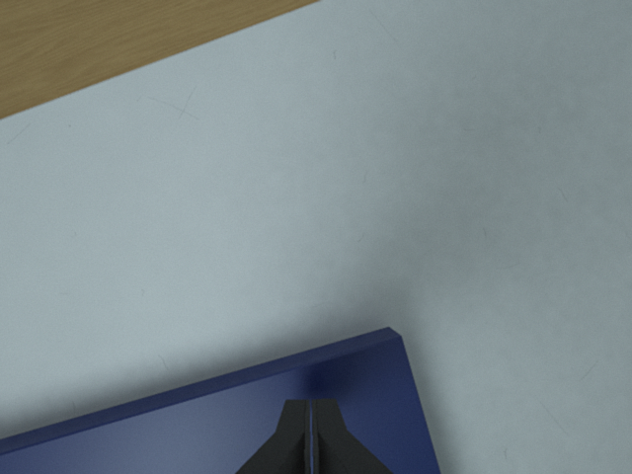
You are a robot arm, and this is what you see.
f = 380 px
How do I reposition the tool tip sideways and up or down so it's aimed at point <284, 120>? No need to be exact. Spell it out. left one centimetre, then up thirteen centimetres
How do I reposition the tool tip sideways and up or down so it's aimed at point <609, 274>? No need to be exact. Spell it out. right fifteen centimetres, then up five centimetres
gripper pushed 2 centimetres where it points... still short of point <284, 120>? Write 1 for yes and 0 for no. 1
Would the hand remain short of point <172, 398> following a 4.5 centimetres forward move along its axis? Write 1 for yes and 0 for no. 0
